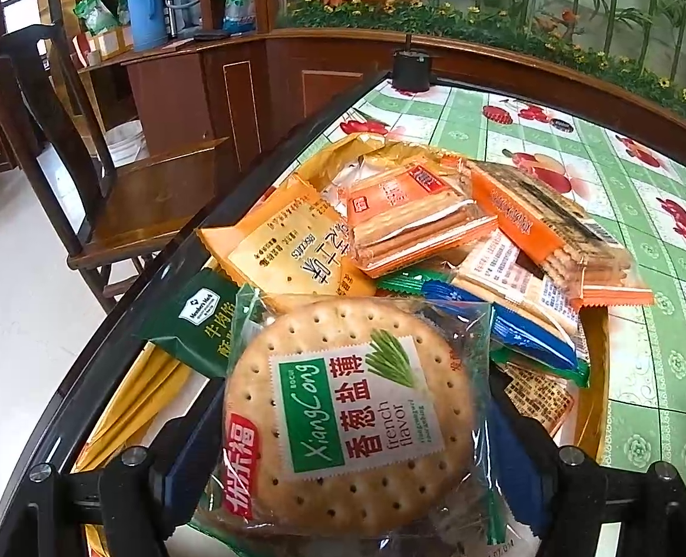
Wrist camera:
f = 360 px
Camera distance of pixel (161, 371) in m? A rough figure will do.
0.14 meters

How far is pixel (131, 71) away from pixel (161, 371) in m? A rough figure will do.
1.57 meters

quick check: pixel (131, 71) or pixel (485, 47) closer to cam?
Pixel (485, 47)

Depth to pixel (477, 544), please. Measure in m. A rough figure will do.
0.11 meters

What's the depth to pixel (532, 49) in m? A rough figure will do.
0.91 meters

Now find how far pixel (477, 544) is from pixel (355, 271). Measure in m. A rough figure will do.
0.13 meters

